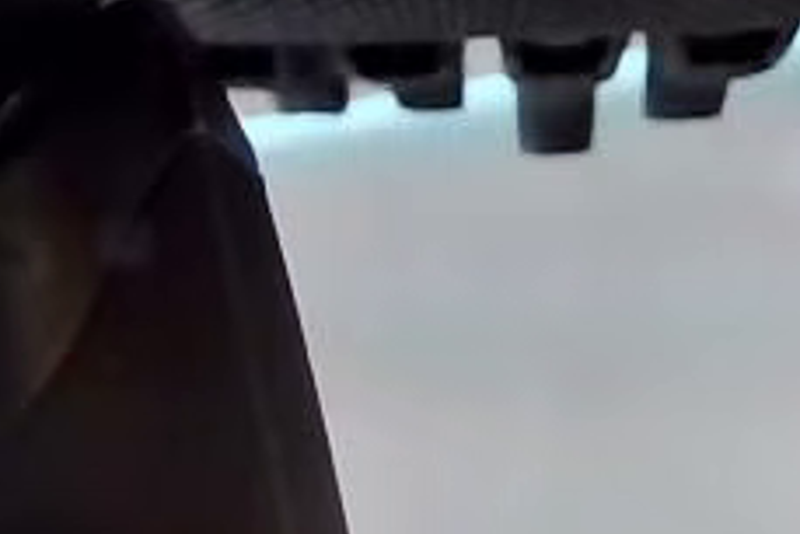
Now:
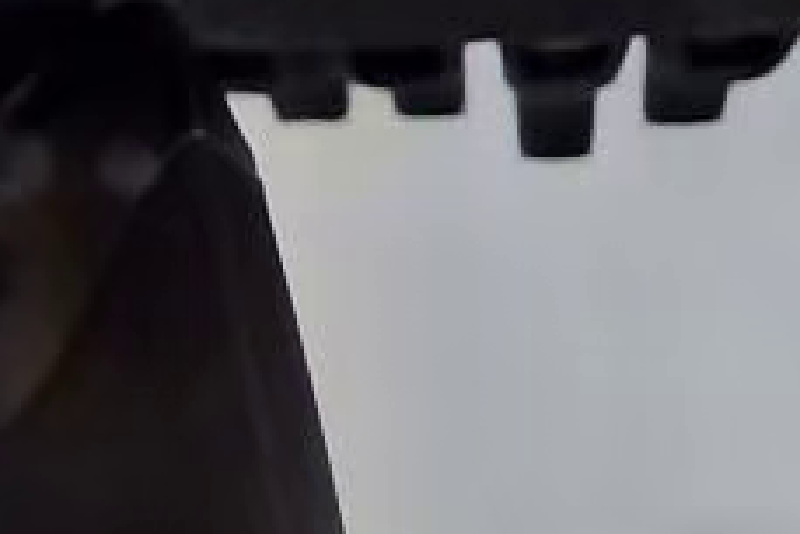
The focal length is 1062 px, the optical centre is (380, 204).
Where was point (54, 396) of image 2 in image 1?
on the gripper
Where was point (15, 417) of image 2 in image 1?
on the gripper
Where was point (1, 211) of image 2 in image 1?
on the gripper
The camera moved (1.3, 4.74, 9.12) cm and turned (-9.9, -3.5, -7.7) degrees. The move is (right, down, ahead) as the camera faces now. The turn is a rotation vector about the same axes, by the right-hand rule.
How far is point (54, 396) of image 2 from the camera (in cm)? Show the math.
In image 1: it moves with the camera, so can't triangulate
Depth ~ 6.3 cm
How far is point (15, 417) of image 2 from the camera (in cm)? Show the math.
In image 1: it moves with the camera, so can't triangulate
Depth ~ 6.2 cm
